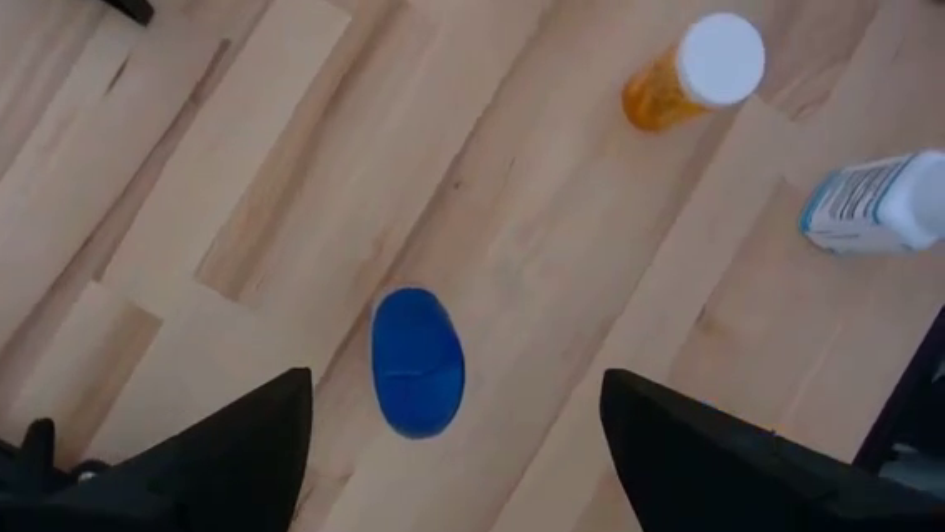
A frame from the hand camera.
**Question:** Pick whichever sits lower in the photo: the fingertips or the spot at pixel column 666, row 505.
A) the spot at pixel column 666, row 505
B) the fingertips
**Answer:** A)

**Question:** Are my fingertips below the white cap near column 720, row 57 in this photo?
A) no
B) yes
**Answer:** B)

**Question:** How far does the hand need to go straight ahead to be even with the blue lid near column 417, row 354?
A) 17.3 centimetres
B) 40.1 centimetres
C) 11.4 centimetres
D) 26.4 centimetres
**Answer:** C)

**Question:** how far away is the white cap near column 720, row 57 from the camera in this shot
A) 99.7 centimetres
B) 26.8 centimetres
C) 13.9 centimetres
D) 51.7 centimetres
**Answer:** B)

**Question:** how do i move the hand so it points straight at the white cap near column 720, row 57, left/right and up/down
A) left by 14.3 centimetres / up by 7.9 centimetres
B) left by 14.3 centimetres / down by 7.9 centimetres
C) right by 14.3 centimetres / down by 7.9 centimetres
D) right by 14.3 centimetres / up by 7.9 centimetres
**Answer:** D)

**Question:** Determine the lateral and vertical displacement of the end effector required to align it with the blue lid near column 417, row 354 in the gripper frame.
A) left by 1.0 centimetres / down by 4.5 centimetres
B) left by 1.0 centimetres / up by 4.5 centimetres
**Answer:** A)

